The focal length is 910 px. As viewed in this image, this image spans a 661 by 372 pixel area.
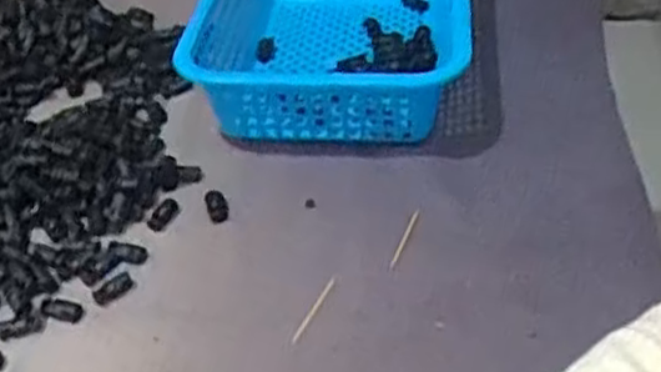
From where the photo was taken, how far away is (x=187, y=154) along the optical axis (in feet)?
2.35

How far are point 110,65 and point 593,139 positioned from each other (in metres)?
0.42

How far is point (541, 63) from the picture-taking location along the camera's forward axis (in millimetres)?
759

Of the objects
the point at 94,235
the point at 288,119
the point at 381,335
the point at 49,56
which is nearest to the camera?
the point at 381,335

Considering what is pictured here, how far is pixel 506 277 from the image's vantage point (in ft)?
1.96

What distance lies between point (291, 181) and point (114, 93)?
7.65 inches

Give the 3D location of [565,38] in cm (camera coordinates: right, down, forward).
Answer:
(20.0, -12.6, 77.9)

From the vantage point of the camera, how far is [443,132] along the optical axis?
0.72 m

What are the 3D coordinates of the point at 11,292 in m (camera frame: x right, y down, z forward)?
(-0.210, 0.070, 0.600)

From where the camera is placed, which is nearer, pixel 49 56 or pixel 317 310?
pixel 317 310

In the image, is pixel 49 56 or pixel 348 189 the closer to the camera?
pixel 348 189

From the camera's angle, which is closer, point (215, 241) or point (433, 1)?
point (215, 241)

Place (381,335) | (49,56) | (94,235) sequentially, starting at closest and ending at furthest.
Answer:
1. (381,335)
2. (94,235)
3. (49,56)

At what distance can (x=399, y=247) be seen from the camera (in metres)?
0.62

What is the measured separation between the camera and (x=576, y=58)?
0.76 metres

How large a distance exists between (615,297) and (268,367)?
22.9 centimetres

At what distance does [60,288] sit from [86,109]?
21.9 centimetres

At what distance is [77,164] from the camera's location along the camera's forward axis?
66.9cm

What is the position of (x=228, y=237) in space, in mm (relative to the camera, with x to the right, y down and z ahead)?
(-72, 36, 644)

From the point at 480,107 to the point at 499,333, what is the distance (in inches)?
9.07

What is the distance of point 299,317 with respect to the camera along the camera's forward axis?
0.58 m

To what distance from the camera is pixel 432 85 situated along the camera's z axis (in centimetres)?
65.5

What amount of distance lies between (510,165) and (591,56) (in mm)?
151
